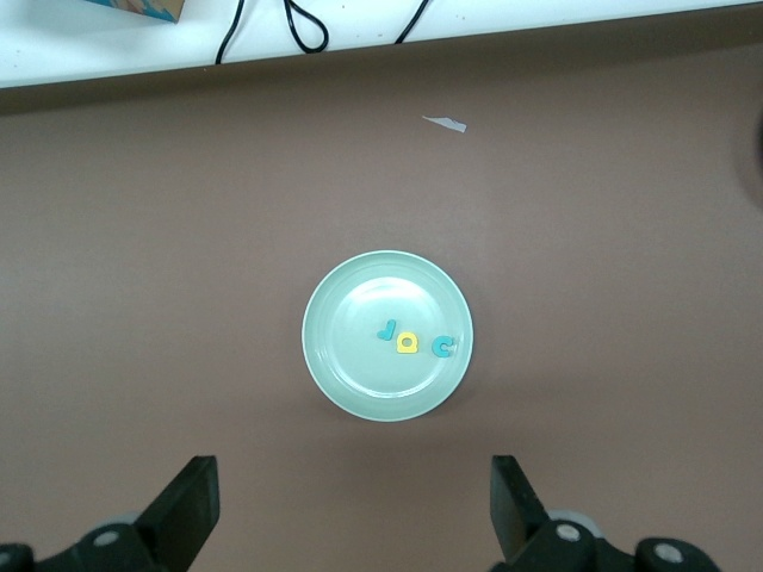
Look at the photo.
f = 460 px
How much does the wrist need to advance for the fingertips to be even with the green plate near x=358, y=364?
Looks like 0.382 m.
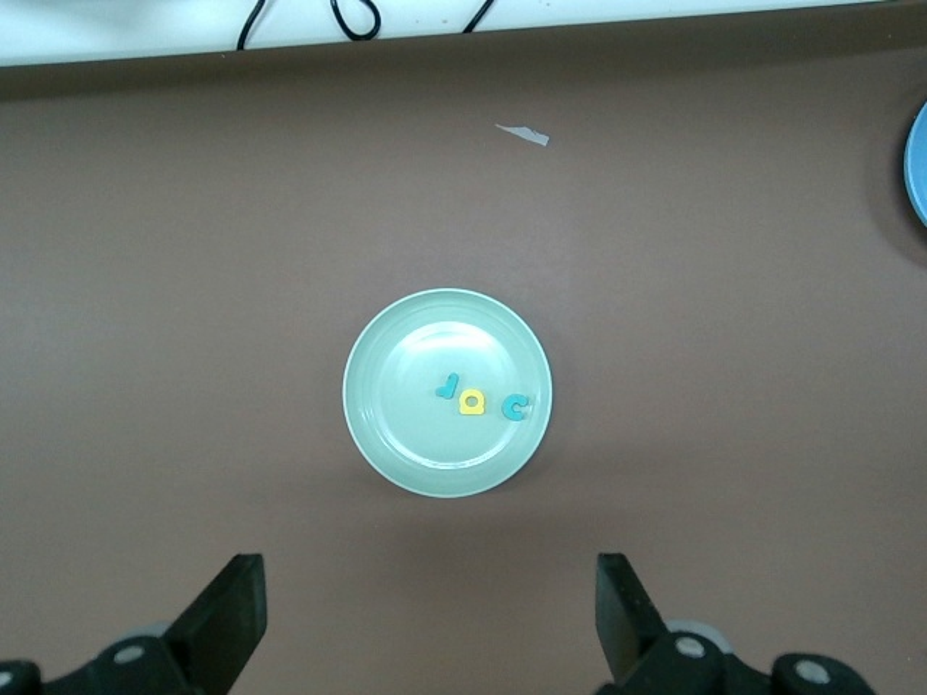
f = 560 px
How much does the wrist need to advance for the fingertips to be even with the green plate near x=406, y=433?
Looks like 0.378 m.
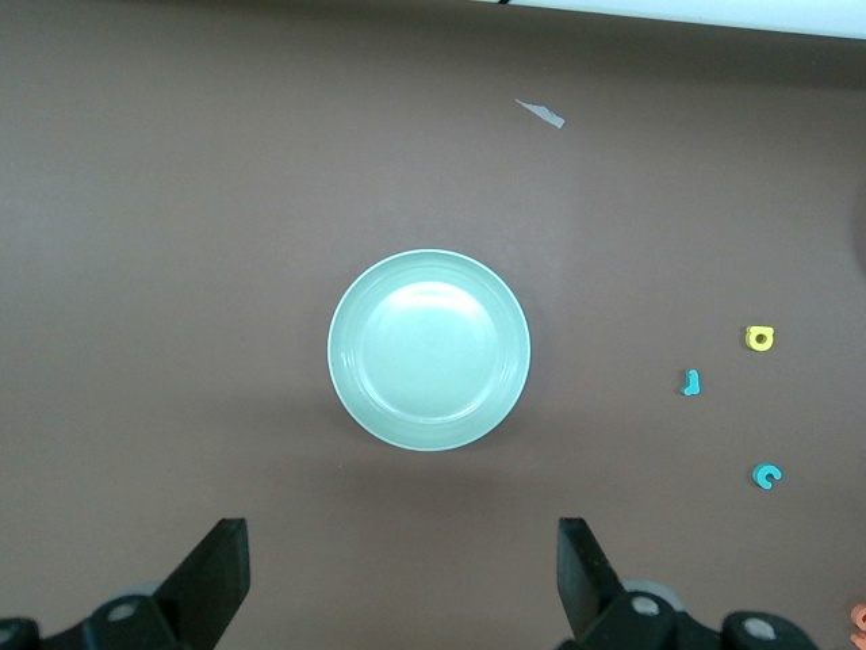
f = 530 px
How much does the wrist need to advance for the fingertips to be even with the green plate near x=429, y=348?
Looks like 0.368 m.
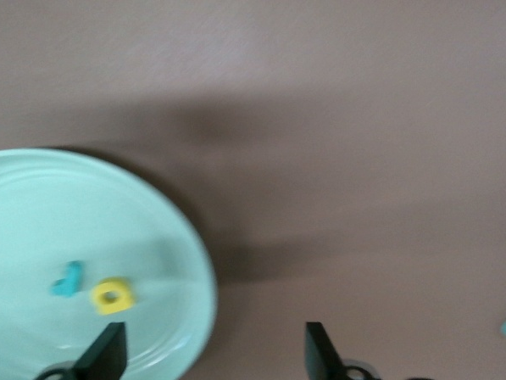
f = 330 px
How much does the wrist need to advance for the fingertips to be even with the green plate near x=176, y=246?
Looks like 0.053 m.
